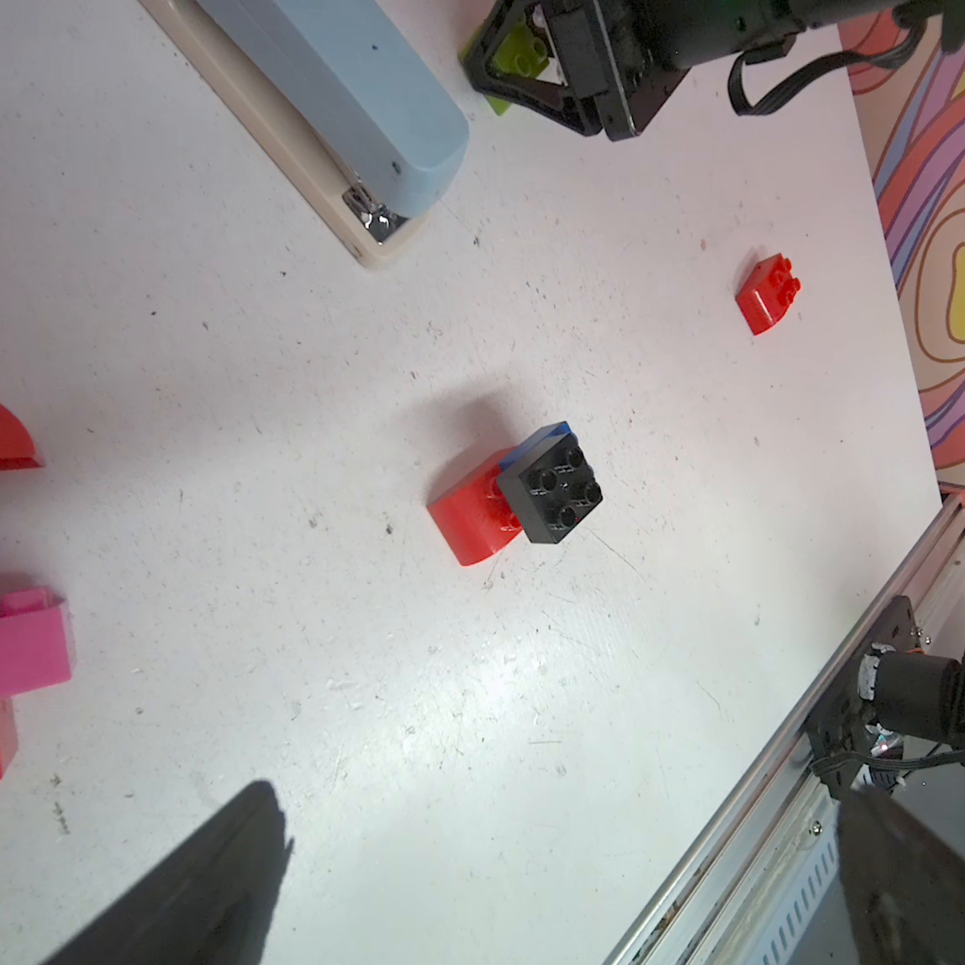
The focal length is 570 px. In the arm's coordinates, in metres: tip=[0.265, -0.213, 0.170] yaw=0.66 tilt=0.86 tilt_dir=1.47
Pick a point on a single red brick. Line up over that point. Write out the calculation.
Single red brick: at (767, 294)
Where the gripper would land: (299, 678)
Error right in the image ≈ 0.303 m
Error up in the image ≈ 0.222 m
Image right, in the arm's axes = (cos(yaw), sin(yaw)) = (cos(0.66), sin(0.66)) = (0.790, 0.613)
Image up, in the arm's axes = (-sin(yaw), cos(yaw)) = (-0.613, 0.790)
Move = error right · image right + error up · image up = 0.303 · (0.790, 0.613) + 0.222 · (-0.613, 0.790) = (0.103, 0.361) m
New position = tip + move = (0.265, -0.213) + (0.103, 0.361) = (0.368, 0.148) m
Length of the move = √(0.103² + 0.361²) = 0.375 m
Lined up already (within 0.02 m)? 0.375 ≥ 0.02, so no
